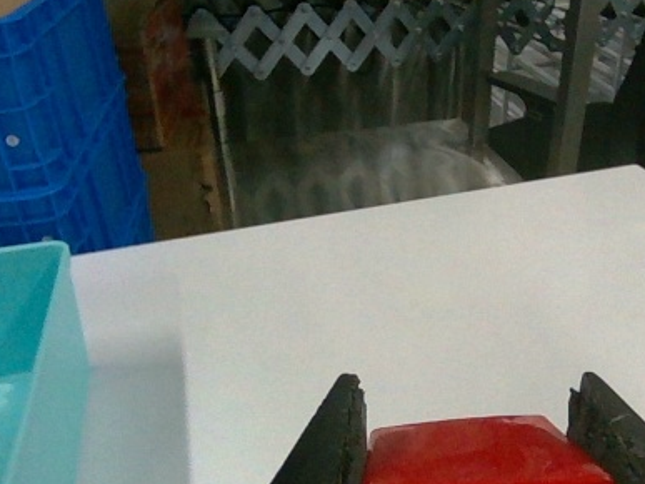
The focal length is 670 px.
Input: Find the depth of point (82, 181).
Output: 769 millimeters.
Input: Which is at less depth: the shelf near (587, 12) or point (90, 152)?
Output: Point (90, 152).
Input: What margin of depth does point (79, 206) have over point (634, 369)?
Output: 252 millimeters.
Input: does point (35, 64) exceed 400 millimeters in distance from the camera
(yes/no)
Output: Yes.
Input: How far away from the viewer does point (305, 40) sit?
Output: 1630 millimeters.
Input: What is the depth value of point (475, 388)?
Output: 487 millimeters.
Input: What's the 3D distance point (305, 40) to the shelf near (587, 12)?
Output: 764 millimeters.
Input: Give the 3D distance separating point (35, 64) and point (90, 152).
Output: 155 millimeters.
